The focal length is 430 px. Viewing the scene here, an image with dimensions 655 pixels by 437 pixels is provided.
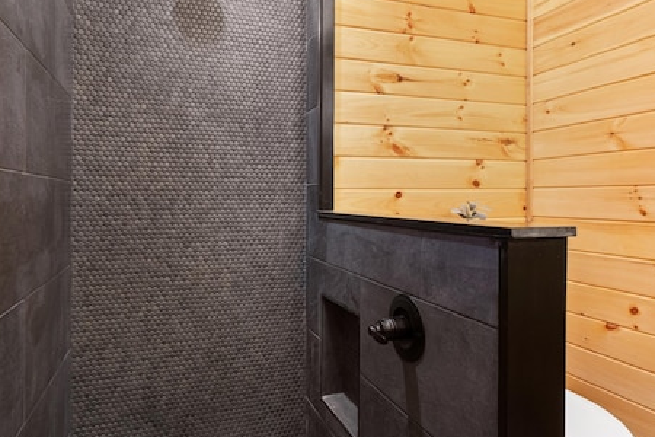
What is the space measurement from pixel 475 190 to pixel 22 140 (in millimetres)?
1761

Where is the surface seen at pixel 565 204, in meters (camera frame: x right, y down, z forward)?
(1.04, -0.06, 1.94)

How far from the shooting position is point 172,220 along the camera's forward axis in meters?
1.71

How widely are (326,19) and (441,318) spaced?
127 centimetres

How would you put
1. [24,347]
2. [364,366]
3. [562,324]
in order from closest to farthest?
1. [562,324]
2. [24,347]
3. [364,366]

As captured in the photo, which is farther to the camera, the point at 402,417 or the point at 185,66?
the point at 185,66

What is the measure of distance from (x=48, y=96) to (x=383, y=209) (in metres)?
1.27

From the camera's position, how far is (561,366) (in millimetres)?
891

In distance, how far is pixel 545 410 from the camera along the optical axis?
2.85 feet

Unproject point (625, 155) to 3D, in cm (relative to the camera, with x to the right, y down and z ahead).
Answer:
(112, -24, 169)

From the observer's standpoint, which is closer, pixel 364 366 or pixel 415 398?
pixel 415 398

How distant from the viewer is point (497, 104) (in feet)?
6.76

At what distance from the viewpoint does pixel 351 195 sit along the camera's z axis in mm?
1759

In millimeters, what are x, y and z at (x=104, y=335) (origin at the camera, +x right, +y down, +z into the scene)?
(-882, 460, 1634)

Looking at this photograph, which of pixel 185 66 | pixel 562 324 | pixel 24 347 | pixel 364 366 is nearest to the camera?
pixel 562 324

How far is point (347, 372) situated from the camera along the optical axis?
1.76 metres

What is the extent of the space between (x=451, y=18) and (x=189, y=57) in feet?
3.85

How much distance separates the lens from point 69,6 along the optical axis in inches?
58.4

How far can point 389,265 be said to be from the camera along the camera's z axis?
4.08ft

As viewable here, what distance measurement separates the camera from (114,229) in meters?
1.64

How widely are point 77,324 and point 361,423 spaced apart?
3.67ft

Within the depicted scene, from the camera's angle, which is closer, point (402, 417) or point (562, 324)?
point (562, 324)

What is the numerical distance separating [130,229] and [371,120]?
3.55 ft
